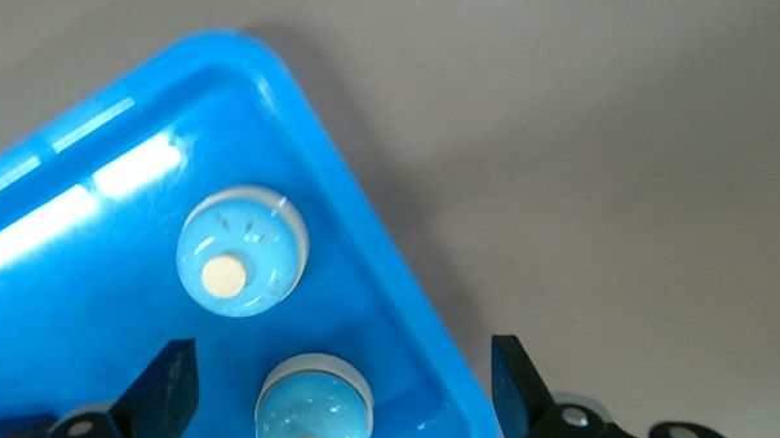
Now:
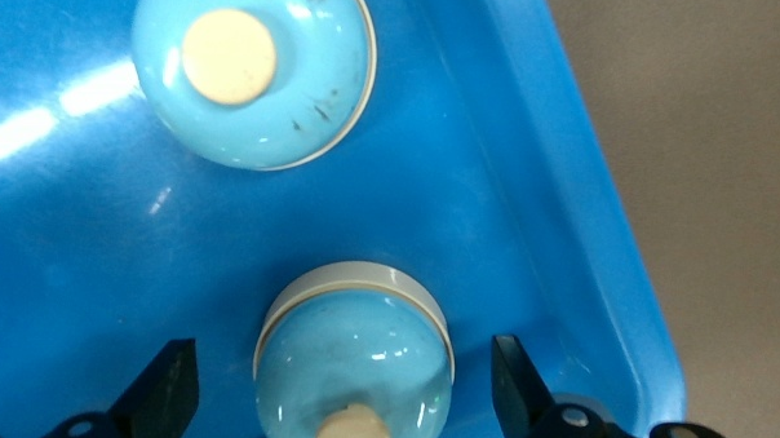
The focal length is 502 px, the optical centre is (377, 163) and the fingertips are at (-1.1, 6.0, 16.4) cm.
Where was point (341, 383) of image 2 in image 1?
[300, 427]
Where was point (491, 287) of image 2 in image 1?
[395, 363]
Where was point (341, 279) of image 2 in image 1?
[301, 366]
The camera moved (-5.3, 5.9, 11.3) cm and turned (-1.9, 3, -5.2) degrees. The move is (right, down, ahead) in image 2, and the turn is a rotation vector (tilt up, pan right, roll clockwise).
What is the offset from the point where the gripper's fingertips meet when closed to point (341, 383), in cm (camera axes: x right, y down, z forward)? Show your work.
Same point in image 1: (300, 427)
Lens distortion: small
Without the rotation = (300, 427) rotated by (1.9, -3, 5.2) degrees = (252, 400)
Shift in x = 252 - 341 = -89 px
Pixels from centre = 252 - 377 = -125 px
Depth = (focal length * move right - pixels from centre * move ahead) / shift = (502 * (-5.3) - (-125) * 11.3) / (-89) = (-2660.6 - (-1412.5)) / (-89) = -1248.1 / (-89) = 14.0 cm
Right of the camera = (x - centre x) * depth / focal length = (341 - 377) * 14.0 / 502 = -1.0 cm
Down from the camera = (y - centre y) * depth / focal length = (383 - 163) * 14.0 / 502 = 6.1 cm
Offset = (right, down, depth) - fingertips = (-1.0, 6.1, 14.0) - (-1.1, 6.0, 16.4) = (0.1, 0.1, -2.4) cm
If I closed now, would that point be between the fingertips? yes
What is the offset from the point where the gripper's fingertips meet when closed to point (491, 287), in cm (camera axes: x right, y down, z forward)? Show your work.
Same point in image 1: (395, 363)
Lens distortion: small
Without the rotation = (395, 363) rotated by (1.9, -3, 5.2) degrees = (351, 344)
Shift in x = 351 - 491 = -140 px
Pixels from centre = 351 - 377 = -26 px
Depth = (focal length * move right - pixels from centre * move ahead) / shift = (502 * (-5.3) - (-26) * 11.3) / (-140) = (-2660.6 - (-293.8)) / (-140) = -2366.8 / (-140) = 16.9 cm
Right of the camera = (x - centre x) * depth / focal length = (491 - 377) * 16.9 / 502 = 3.8 cm
Down from the camera = (y - centre y) * depth / focal length = (287 - 163) * 16.9 / 502 = 4.2 cm
Offset = (right, down, depth) - fingertips = (3.8, 4.2, 16.9) - (-1.1, 6.0, 16.4) = (4.9, -1.8, 0.5) cm
If I closed now, would that point be between the fingertips? maybe
